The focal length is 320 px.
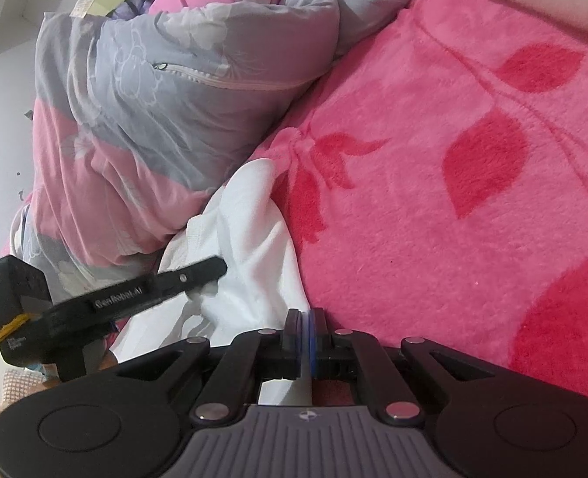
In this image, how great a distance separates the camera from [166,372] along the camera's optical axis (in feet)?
0.223

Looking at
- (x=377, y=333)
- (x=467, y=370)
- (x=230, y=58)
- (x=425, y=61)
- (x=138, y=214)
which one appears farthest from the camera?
(x=138, y=214)

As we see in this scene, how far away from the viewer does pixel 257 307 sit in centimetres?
15.7

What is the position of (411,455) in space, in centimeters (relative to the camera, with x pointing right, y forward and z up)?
(1.9, 4.2, -3.7)

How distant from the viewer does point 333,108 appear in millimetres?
260

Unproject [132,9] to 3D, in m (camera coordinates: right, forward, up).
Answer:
(-0.493, 0.675, 0.679)

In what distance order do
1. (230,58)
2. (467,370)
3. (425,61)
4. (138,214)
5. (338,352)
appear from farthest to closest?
1. (138,214)
2. (230,58)
3. (425,61)
4. (338,352)
5. (467,370)

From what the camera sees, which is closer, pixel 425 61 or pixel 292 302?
pixel 292 302

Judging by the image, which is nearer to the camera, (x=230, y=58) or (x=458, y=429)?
(x=458, y=429)

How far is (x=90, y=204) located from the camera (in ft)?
1.212

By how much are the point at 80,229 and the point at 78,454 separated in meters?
0.427

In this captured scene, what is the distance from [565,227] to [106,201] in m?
0.461

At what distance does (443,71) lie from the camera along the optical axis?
0.167 m

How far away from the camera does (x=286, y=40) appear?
263 millimetres

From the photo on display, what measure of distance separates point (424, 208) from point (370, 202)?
0.124 ft

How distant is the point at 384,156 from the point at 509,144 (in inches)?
3.08

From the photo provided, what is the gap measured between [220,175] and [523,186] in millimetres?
336

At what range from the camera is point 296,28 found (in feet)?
0.849

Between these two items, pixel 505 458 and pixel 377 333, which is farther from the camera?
pixel 377 333

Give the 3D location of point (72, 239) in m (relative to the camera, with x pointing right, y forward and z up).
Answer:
(-0.317, 0.378, 0.000)

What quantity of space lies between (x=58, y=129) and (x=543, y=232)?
0.516 meters

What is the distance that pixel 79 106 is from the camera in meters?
0.347

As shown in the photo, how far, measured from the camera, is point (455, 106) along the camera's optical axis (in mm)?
145
